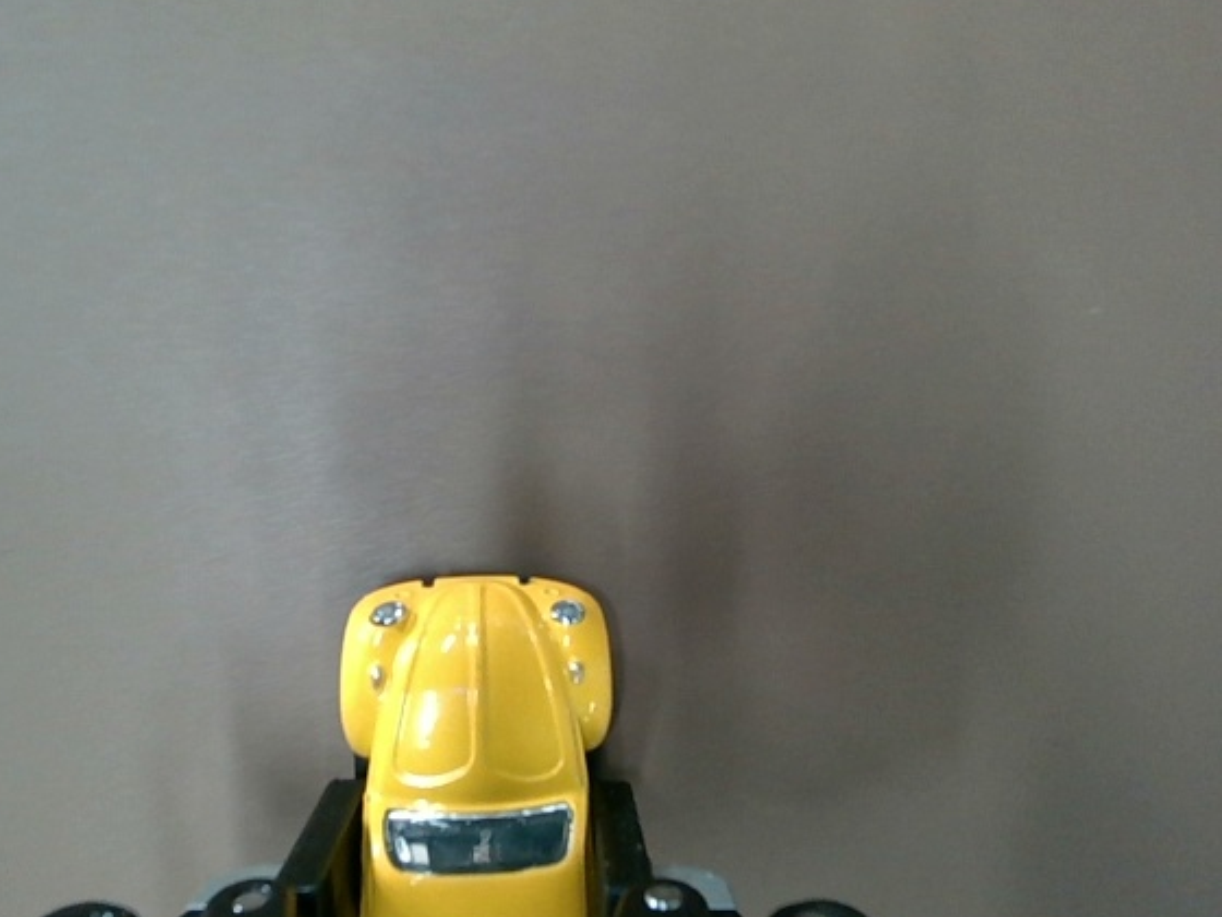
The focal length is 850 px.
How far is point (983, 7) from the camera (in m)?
0.15
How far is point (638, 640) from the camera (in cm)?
16.2
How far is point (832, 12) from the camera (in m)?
0.15
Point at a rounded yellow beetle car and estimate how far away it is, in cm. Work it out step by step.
Location: (472, 675)
Edge pixels: (365, 798), (585, 798)
Apparent size = 585 - 365 = 220 px
Actual size ≈ 3.4 cm
Depth = focal length * actual size / apparent size = 850 * 3.4 / 220 = 13.1 cm
